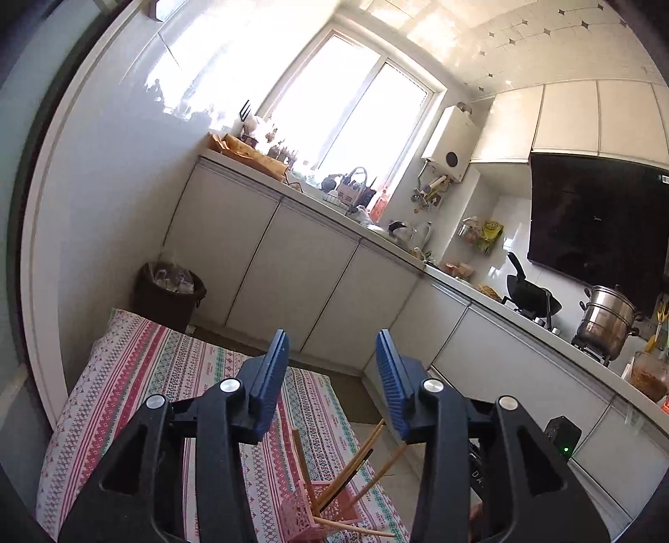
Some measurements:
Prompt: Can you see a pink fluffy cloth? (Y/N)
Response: N.

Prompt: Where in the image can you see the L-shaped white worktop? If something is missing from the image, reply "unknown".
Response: [479, 295]

